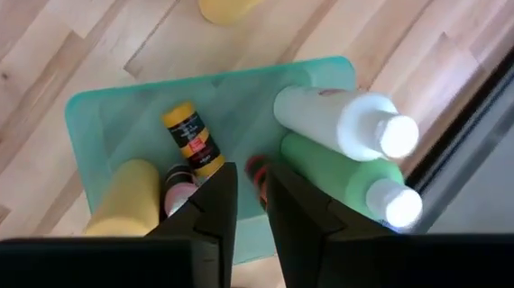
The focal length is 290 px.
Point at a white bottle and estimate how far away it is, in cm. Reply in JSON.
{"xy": [352, 121], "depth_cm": 19.3}
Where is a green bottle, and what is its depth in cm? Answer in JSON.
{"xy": [363, 184], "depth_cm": 20.8}
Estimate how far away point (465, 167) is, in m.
0.384
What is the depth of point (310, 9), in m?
0.322
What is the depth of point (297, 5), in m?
0.319
